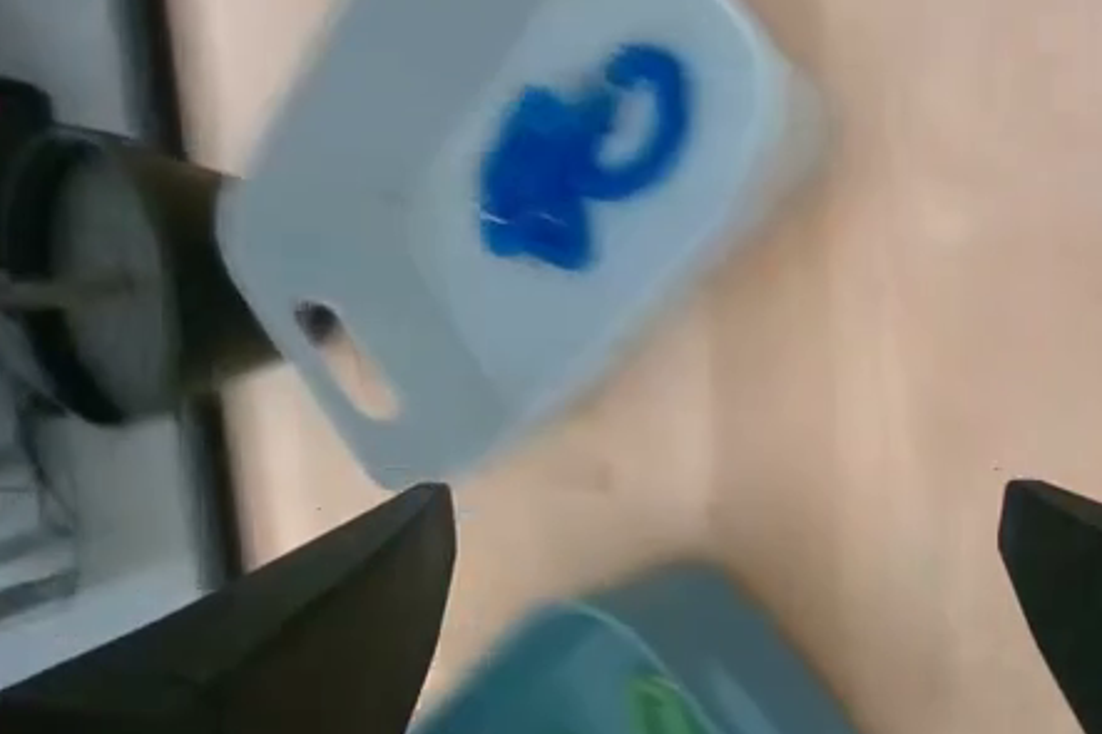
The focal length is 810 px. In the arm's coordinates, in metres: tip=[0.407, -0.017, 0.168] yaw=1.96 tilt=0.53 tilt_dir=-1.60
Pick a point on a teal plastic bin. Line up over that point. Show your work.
Teal plastic bin: at (640, 710)
Where the gripper would land: (935, 357)
Offset right in the image ≈ -0.113 m
Offset up in the image ≈ -0.156 m
Image right, in the arm's axes = (cos(yaw), sin(yaw)) = (cos(1.96), sin(1.96)) = (-0.379, 0.925)
Image up, in the arm's axes = (-sin(yaw), cos(yaw)) = (-0.925, -0.379)
Move = offset right × image right + offset up × image up = -0.113 × (-0.379, 0.925) + (-0.156) × (-0.925, -0.379) = (0.187, -0.045) m
Goal = tip + move = (0.407, -0.017) + (0.187, -0.045) = (0.594, -0.062) m
Length of the move = √(0.187² + (-0.045)²) = 0.192 m
Already lined up (within 0.02 m)? 0.192 ≥ 0.02, so no
